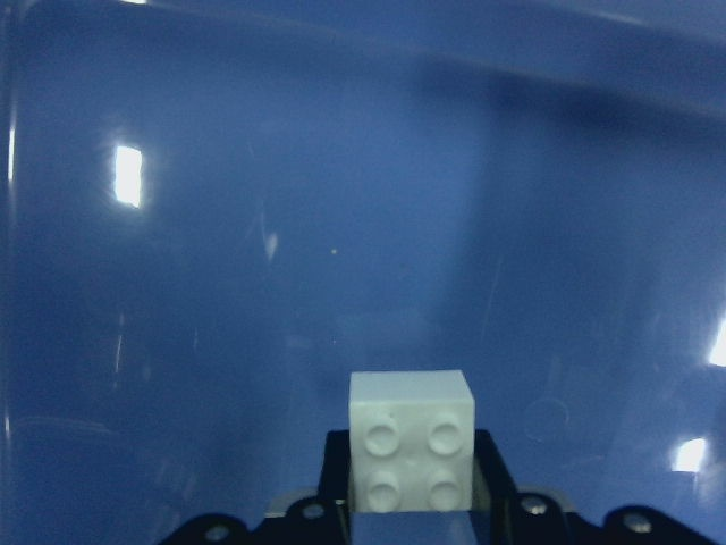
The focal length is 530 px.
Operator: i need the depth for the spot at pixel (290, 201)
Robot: From the viewpoint of this photo, the spot at pixel (290, 201) is 154 millimeters away.
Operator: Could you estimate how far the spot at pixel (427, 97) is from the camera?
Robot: Seen from the camera, the spot at pixel (427, 97) lies at a depth of 151 millimeters.
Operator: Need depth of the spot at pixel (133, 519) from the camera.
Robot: By my estimate, the spot at pixel (133, 519) is 174 millimeters from the camera.
